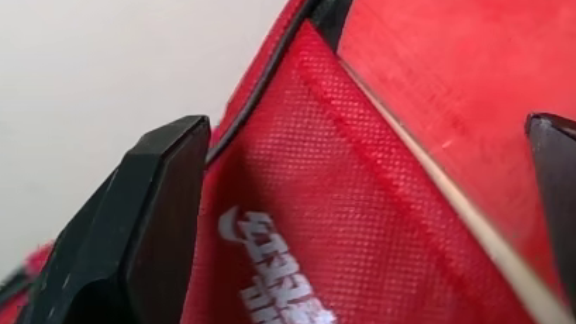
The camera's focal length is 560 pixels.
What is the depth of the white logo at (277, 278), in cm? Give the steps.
Real size ≈ 1.6 cm
Edges: (243, 301), (297, 266)
Size in the image = √((297 - 243)² + (301 - 266)²) = 64 px
Depth = focal length · real size / size in the image = 560 · 1.6 / 64 = 14.0 cm
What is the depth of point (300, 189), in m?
0.13
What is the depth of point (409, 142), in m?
0.13
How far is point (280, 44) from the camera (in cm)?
14.5
